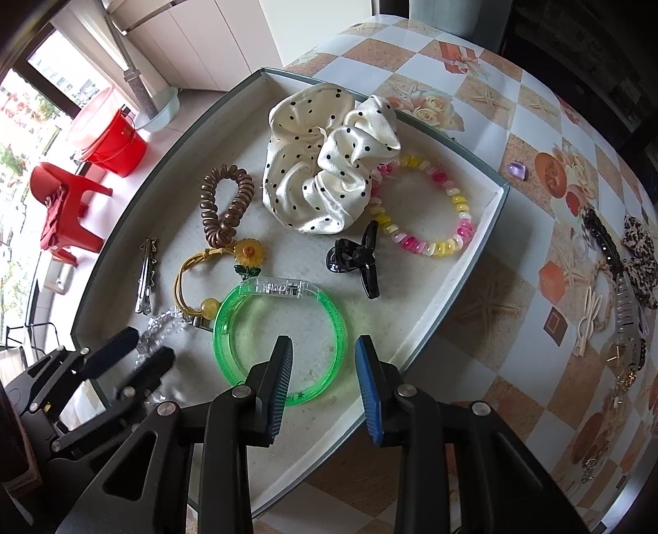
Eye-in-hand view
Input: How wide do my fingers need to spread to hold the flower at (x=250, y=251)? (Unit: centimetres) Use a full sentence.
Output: For the flower at (x=250, y=251), the width is 2.0 centimetres.
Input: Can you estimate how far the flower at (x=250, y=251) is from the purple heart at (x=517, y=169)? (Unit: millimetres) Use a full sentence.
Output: The segment joining the purple heart at (x=517, y=169) and the flower at (x=250, y=251) has a length of 215 millimetres.
